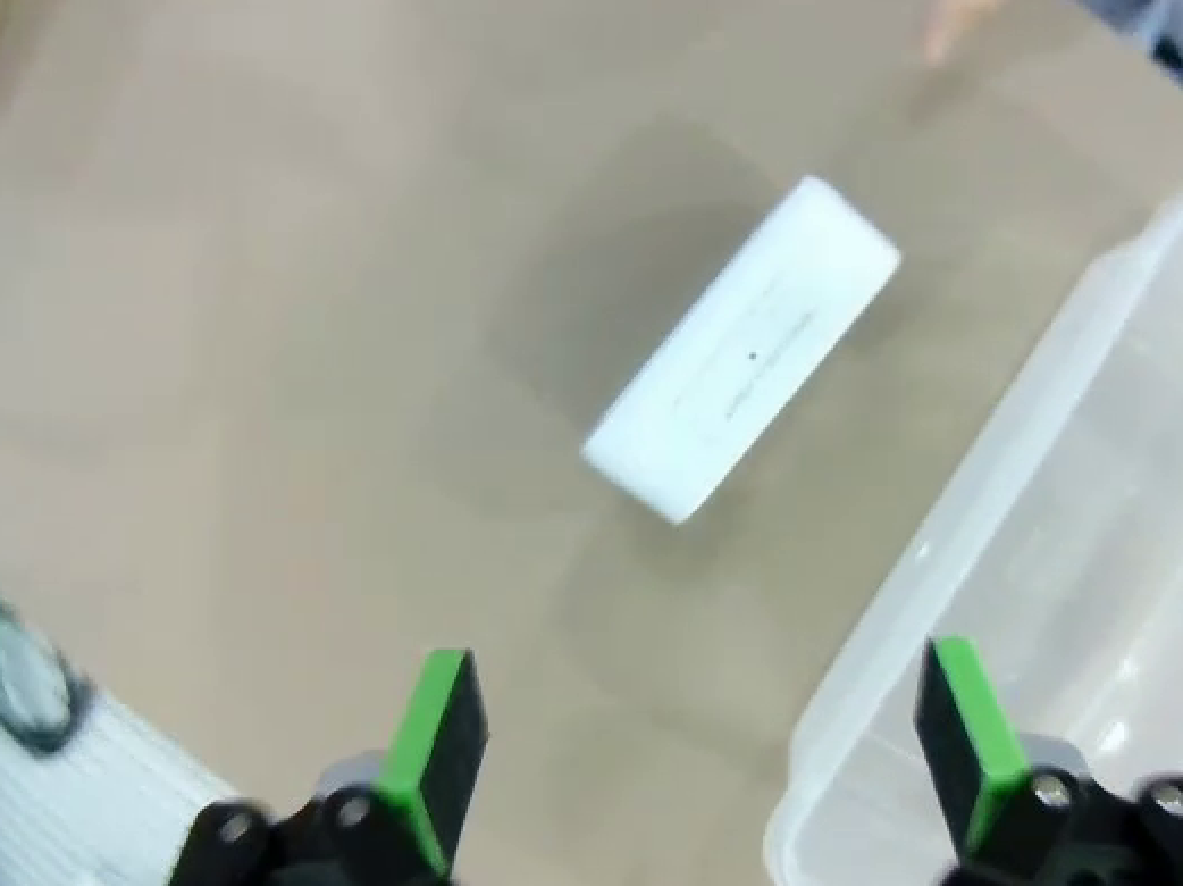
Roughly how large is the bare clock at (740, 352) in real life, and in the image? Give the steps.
Physical span: about 13.5 cm
Edge pixels: (625, 492), (858, 212)
Apparent span = sqrt((858 - 625)^2 + (492 - 212)^2) = 364 px
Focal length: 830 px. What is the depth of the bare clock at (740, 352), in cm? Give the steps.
Distance = focal length * physical span / apparent span = 830 * 13.5 / 364 = 30.8 cm
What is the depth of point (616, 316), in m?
0.365
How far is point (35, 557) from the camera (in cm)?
37.8
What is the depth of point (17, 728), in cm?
51.5
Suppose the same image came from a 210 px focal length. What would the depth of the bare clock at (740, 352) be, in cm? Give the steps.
Distance = focal length * physical span / apparent span = 210 * 13.5 / 364 = 7.8 cm
